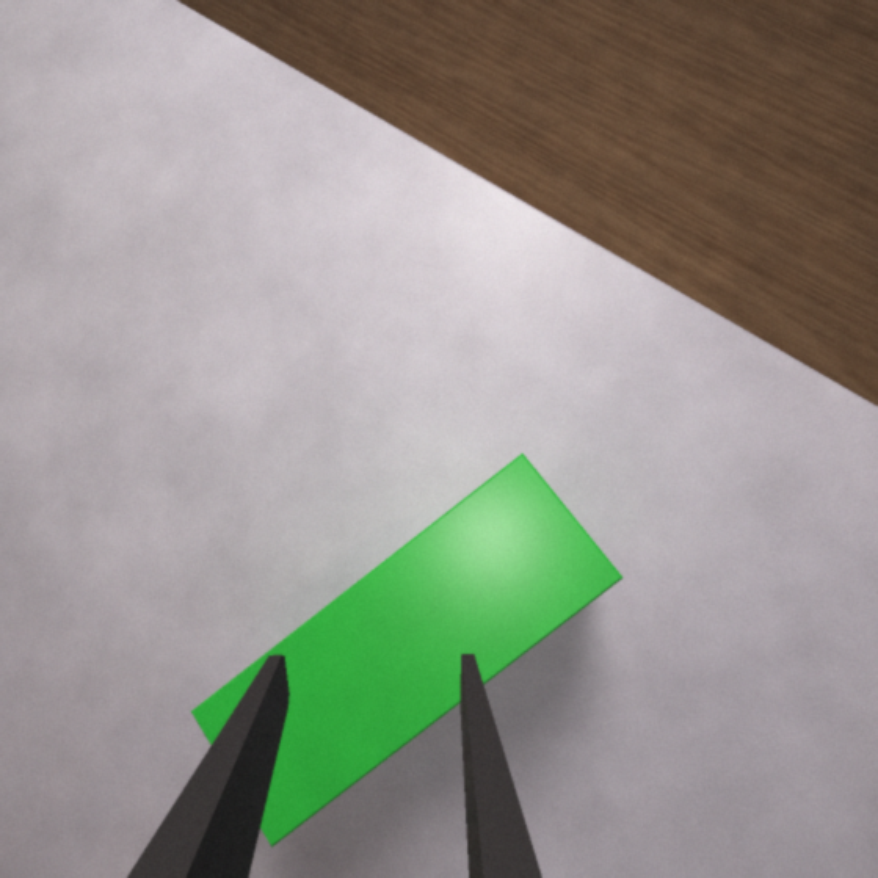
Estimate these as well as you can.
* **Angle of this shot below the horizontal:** 79 deg
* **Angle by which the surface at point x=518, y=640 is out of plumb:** 90 deg
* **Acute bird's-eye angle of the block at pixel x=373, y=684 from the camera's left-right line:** 37 deg
